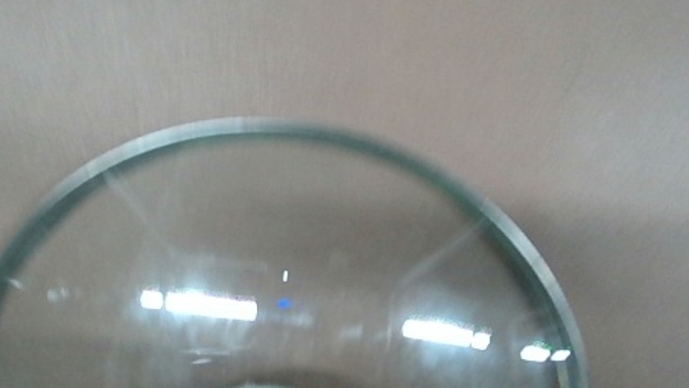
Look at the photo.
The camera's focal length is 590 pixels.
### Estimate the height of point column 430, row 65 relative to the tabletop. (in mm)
Approx. 0 millimeters

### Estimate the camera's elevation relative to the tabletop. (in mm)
Approx. 215 millimeters

